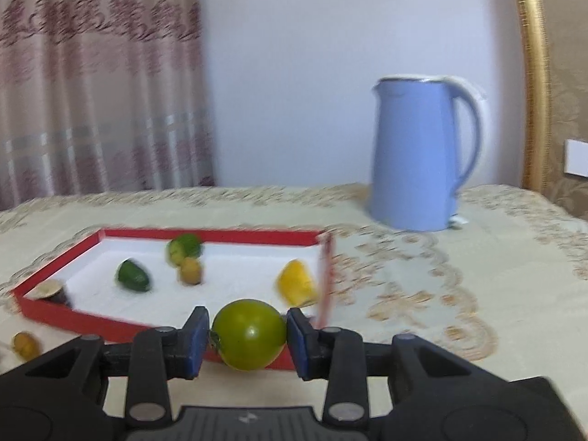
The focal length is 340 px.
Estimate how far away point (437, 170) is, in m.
0.431
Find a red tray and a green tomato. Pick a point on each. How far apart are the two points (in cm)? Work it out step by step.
Red tray: pixel (84, 314), depth ~ 26.6 cm
Green tomato: pixel (249, 333), depth ~ 12.2 cm
Difference across the image ~ 14.6 cm
Depth difference = 26.6 - 12.2 = 14.4 cm
Straight-line distance = sqrt(difference across the image**2 + depth difference**2) = sqrt(14.6**2 + 14.4**2) = 20.5 cm
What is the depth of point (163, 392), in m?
0.064
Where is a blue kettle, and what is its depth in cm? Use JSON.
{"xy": [424, 154], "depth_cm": 43.1}
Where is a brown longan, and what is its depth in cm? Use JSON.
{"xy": [26, 344], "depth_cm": 24.4}
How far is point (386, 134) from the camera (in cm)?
46.7
